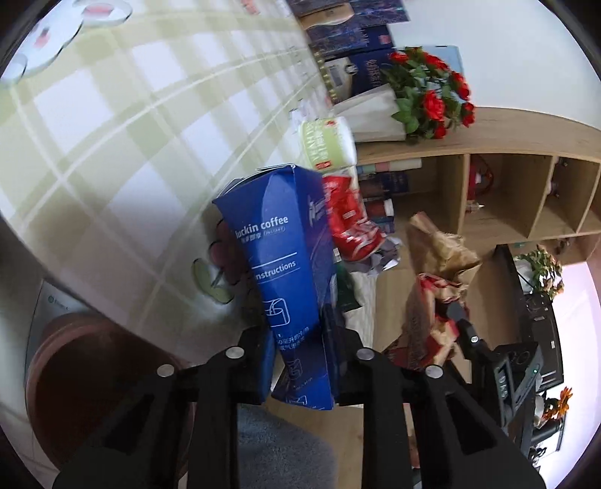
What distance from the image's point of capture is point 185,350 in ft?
0.334

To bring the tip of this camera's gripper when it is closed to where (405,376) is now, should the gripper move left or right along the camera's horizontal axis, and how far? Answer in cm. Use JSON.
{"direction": "right", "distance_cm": 3.7}

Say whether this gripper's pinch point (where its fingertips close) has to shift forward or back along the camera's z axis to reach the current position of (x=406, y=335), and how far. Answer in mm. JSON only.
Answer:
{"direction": "forward", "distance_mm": 23}

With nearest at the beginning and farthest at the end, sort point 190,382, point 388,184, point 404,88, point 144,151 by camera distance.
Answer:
point 190,382 < point 144,151 < point 404,88 < point 388,184

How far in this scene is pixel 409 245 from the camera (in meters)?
0.194

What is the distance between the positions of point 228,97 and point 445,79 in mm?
551

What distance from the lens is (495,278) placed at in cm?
71.4

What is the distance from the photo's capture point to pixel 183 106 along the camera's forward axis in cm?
10.6

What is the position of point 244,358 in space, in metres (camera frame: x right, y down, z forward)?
(-0.019, 0.038, 0.073)

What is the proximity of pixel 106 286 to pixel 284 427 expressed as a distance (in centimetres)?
44.0

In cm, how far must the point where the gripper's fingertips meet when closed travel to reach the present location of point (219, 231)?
6.7

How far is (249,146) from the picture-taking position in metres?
0.169

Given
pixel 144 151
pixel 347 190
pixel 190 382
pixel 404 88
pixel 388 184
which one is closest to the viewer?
pixel 190 382

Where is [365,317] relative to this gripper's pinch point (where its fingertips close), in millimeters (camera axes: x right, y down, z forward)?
(179, 147, 458)

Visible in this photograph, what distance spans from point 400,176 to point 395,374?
3.297 ft

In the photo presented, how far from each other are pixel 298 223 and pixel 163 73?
0.121 meters

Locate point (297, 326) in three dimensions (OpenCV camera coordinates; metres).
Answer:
(-0.001, 0.035, 0.101)

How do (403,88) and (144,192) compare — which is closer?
(144,192)

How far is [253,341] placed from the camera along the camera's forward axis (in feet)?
0.283

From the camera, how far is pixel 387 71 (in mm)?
464

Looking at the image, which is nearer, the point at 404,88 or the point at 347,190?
the point at 347,190

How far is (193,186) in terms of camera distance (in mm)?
117

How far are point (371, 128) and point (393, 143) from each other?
0.101m

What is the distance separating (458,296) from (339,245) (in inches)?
4.93

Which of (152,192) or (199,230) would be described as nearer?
(152,192)

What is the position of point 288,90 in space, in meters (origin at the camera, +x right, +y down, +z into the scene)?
(-0.013, -0.205, 0.248)

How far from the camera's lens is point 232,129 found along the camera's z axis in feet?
0.488
